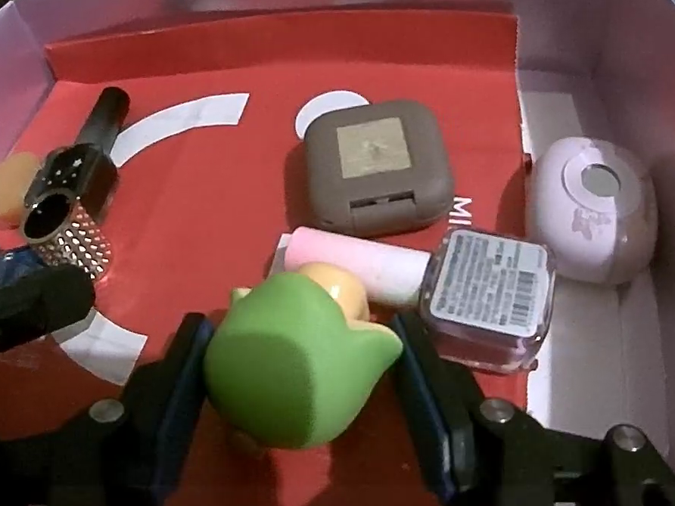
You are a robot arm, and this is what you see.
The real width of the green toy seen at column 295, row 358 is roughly 38mm.
